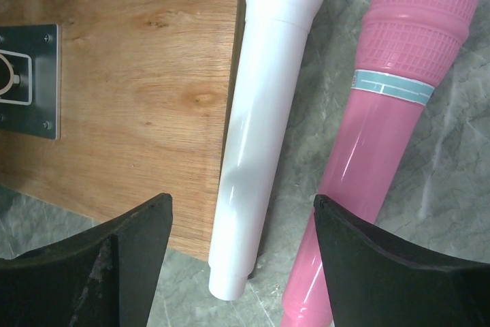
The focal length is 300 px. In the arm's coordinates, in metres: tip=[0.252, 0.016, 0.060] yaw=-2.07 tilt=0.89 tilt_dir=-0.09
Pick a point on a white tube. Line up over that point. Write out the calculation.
White tube: at (278, 18)
Where the gripper would land: (265, 190)
Error right in the image: about 0.014 m
Error up in the image: about 0.092 m
Image right, in the arm's axes = (cos(yaw), sin(yaw)) = (cos(-2.07), sin(-2.07)) = (-0.479, -0.878)
Image up, in the arm's axes = (-sin(yaw), cos(yaw)) = (0.878, -0.479)
Move = error right * image right + error up * image up = 0.014 * (-0.479, -0.878) + 0.092 * (0.878, -0.479) = (0.074, -0.056) m
Goal = tip + move = (0.252, 0.016) + (0.074, -0.056) = (0.326, -0.040) m
Length of the move = sqrt(0.074^2 + (-0.056)^2) = 0.093 m
Lined up before the move (within 0.02 m)? 0.093 >= 0.02, so no
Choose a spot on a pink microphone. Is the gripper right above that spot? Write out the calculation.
Pink microphone: at (414, 30)
Where the gripper would land: (265, 190)
Error right in the image: about 0.074 m
Error up in the image: about 0.075 m
Image right, in the arm's axes = (cos(yaw), sin(yaw)) = (cos(-2.07), sin(-2.07)) = (-0.479, -0.878)
Image up, in the arm's axes = (-sin(yaw), cos(yaw)) = (0.878, -0.479)
Move = error right * image right + error up * image up = 0.074 * (-0.479, -0.878) + 0.075 * (0.878, -0.479) = (0.030, -0.101) m
Goal = tip + move = (0.252, 0.016) + (0.030, -0.101) = (0.282, -0.085) m
Length of the move = sqrt(0.030^2 + (-0.101)^2) = 0.105 m
Lined up (within 0.02 m)? 0.105 >= 0.02, so no
